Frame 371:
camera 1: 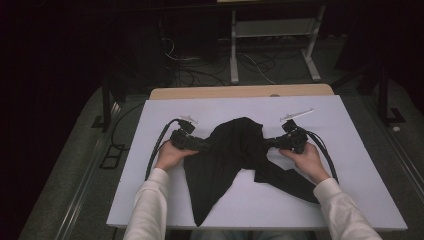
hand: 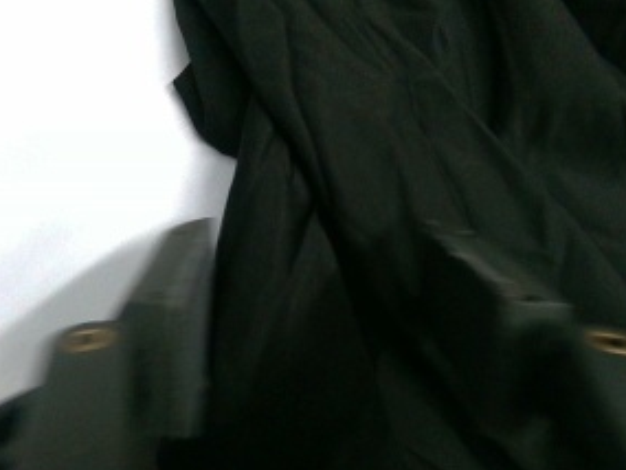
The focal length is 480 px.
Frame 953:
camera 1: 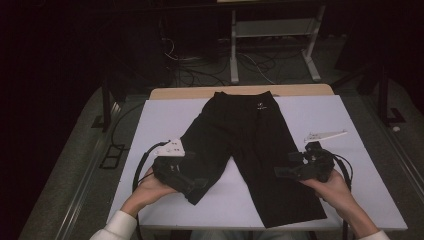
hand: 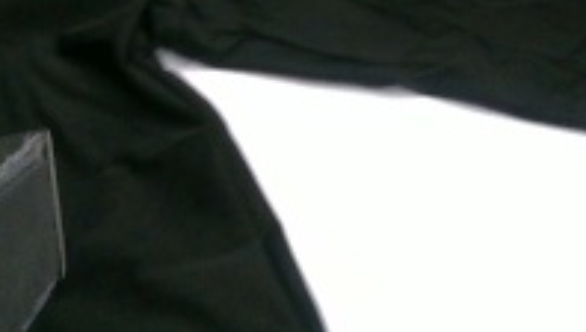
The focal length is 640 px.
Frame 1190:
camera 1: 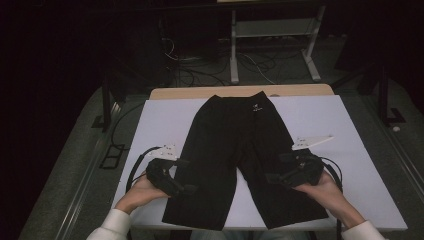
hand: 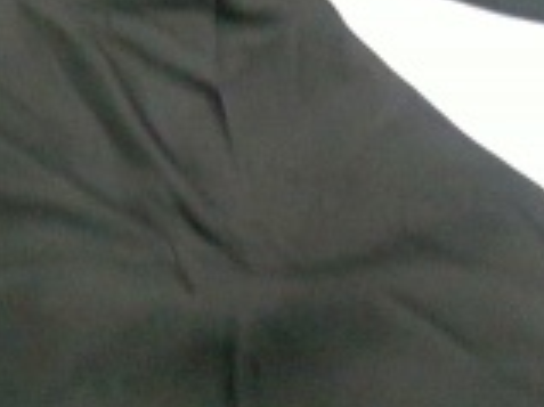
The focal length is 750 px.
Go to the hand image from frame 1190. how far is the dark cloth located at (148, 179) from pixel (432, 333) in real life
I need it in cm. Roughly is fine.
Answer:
Somewhere around 8 cm.
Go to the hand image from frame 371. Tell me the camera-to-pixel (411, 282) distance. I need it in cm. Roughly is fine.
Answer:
Estimated at 10 cm.
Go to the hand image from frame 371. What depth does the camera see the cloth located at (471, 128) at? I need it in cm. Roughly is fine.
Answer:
The camera is 11 cm from the cloth located at (471, 128).
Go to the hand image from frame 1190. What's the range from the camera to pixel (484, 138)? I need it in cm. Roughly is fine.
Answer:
23 cm or so.
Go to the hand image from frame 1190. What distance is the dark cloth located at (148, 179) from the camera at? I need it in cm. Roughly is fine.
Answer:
About 20 cm from the camera.
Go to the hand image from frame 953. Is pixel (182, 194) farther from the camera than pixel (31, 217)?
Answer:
yes
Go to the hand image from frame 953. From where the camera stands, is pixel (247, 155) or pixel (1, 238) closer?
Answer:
It looks like pixel (1, 238) is nearer.
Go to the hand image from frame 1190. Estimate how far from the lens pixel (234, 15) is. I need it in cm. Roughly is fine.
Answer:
23 cm or so.
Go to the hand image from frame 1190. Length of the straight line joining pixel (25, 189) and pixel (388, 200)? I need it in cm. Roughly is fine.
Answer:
My estimate is 10 cm.
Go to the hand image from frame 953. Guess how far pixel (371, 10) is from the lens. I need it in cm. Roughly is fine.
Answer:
I'd say 28 cm.
